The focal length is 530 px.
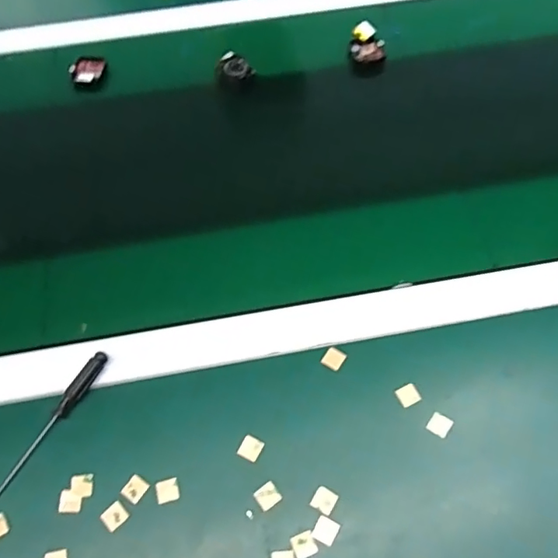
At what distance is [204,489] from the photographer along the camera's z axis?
389 mm

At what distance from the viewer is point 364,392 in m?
0.420

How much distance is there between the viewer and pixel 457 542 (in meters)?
0.365

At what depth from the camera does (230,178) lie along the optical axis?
0.934 meters

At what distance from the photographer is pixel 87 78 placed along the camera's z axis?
0.621m

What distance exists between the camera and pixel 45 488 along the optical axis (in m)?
0.392

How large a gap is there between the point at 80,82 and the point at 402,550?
1.915ft

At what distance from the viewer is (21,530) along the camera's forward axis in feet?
1.241

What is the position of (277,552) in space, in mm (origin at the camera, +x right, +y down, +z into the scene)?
(-1, 196, 365)

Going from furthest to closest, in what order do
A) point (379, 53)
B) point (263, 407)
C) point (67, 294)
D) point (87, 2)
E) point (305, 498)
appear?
1. point (87, 2)
2. point (379, 53)
3. point (67, 294)
4. point (263, 407)
5. point (305, 498)

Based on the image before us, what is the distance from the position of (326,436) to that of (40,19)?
0.685 m

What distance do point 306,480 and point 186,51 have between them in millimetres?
528

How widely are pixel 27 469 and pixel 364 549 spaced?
0.857 feet

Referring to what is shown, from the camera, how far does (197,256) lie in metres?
0.511

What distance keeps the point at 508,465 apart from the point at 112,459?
0.986 ft

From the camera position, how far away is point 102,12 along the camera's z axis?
751 mm

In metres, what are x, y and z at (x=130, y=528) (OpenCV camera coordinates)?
(-0.108, 0.184, 0.376)

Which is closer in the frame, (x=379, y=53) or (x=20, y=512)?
(x=20, y=512)

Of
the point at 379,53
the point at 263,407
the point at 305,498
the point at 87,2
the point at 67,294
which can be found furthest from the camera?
the point at 87,2

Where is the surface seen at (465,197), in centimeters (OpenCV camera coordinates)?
(19.2, -8.2, 54.5)

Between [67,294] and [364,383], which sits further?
[67,294]

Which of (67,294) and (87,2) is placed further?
(87,2)

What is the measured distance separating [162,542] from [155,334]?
206mm
